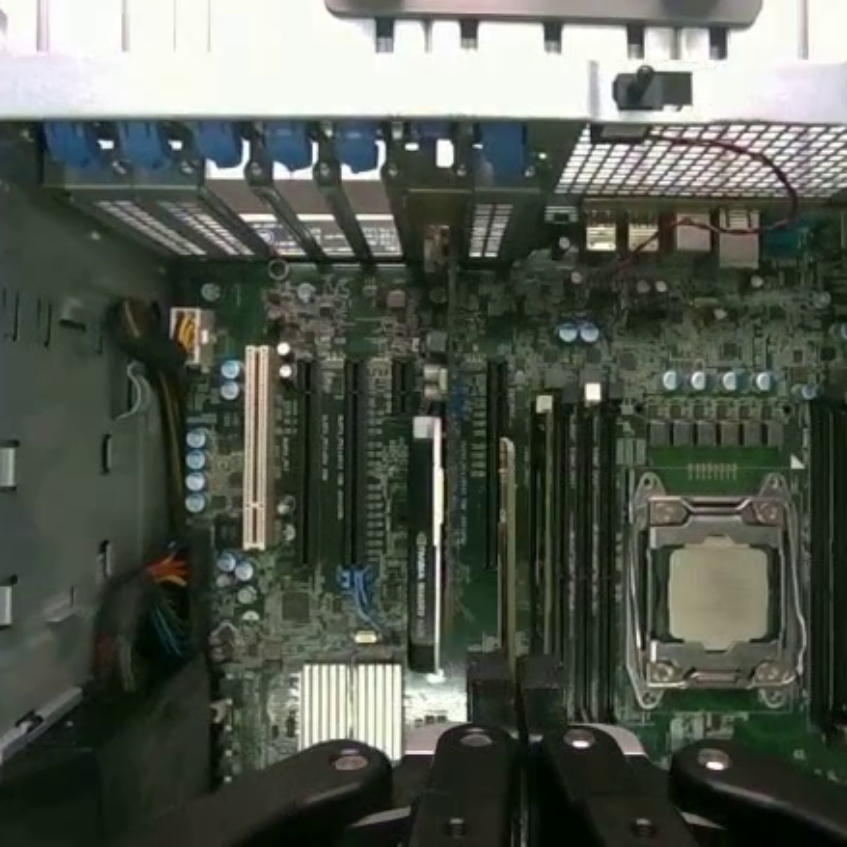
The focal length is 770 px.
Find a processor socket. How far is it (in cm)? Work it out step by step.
Location: (710, 595)
Edges: (716, 498), (716, 687)
Size in the image = 687 - 498 = 189 px
Real size ≈ 8.2 cm
Distance = focal length × real size / size in the image = 770 × 8.2 / 189 = 33.4 cm
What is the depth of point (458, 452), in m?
0.335
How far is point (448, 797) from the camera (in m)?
0.091
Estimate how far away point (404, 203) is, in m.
0.242
